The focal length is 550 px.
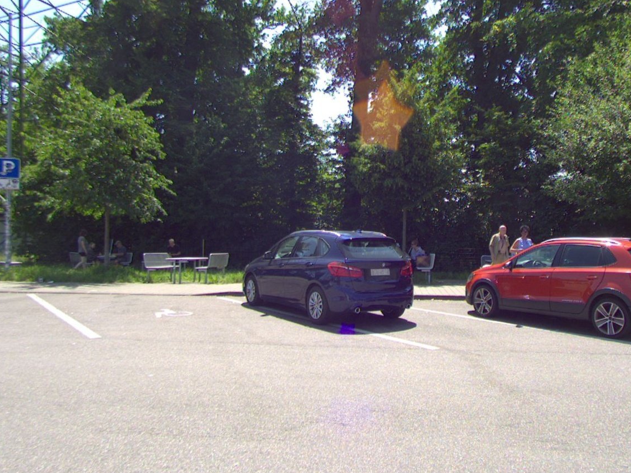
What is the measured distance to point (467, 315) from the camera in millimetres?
10206

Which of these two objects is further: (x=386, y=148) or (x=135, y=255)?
(x=135, y=255)

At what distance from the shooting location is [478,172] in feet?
100

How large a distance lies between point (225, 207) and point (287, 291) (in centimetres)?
1858

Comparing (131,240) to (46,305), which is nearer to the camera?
(46,305)

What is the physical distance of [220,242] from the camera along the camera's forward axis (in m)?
31.1

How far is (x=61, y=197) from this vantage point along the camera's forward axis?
59.4 ft

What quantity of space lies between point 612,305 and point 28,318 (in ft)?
31.9

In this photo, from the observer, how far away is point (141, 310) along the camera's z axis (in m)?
10.8

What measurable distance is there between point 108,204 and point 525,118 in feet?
58.0

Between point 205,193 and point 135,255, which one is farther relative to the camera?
point 135,255

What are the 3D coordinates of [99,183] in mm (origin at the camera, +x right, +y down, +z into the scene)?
(-7013, -1663, 18302)

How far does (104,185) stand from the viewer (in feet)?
59.1

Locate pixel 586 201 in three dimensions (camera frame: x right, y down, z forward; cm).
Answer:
(931, -118, 1846)

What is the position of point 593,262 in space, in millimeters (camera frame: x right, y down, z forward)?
(4369, 382, 8458)

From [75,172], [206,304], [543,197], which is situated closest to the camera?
[206,304]

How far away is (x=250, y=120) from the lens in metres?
28.6

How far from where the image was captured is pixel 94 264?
20870mm

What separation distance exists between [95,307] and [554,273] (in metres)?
8.72

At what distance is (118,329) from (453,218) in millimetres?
18888

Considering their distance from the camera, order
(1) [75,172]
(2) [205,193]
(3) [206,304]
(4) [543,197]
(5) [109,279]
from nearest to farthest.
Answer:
(3) [206,304] → (5) [109,279] → (1) [75,172] → (4) [543,197] → (2) [205,193]

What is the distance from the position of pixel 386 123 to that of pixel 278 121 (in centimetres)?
924

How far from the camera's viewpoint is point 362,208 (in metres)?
24.9
